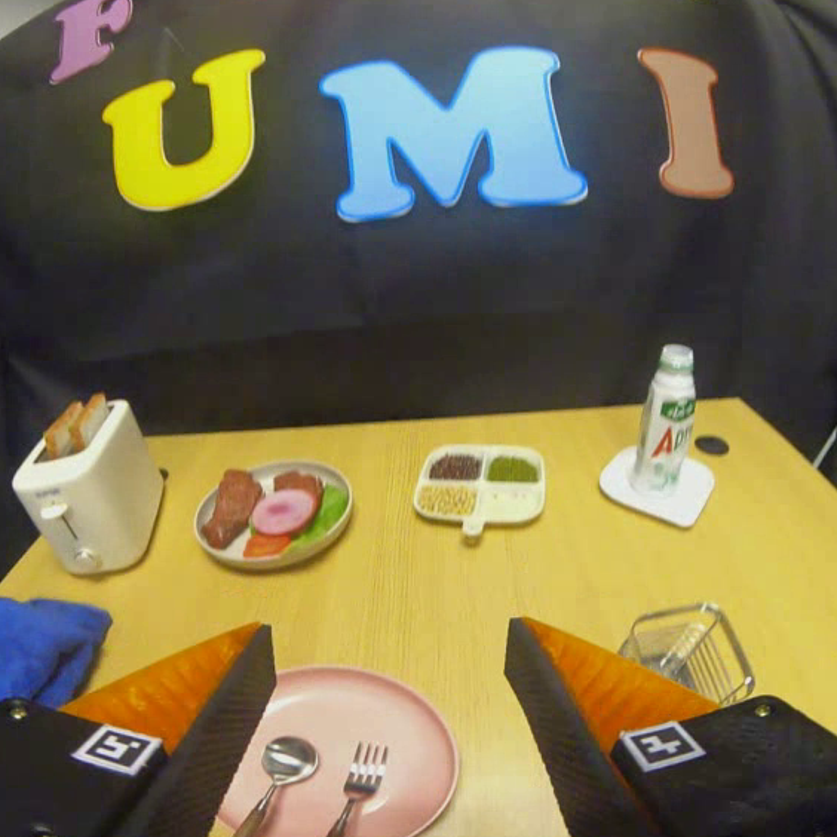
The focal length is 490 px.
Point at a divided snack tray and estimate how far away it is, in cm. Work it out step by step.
Location: (475, 499)
Edges: (413, 491), (545, 491)
Apparent span = 545 - 413 = 132 px
Physical span ≈ 14.9 cm
Distance = focal length * physical span / apparent span = 490 * 14.9 / 132 = 55.3 cm
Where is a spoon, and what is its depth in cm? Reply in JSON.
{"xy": [290, 759], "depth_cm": 27.1}
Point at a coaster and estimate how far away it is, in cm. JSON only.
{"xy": [673, 506], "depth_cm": 47.1}
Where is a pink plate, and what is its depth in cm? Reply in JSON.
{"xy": [336, 704], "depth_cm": 31.9}
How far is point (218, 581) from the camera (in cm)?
45.3
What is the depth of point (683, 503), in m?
0.473
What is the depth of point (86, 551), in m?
0.440
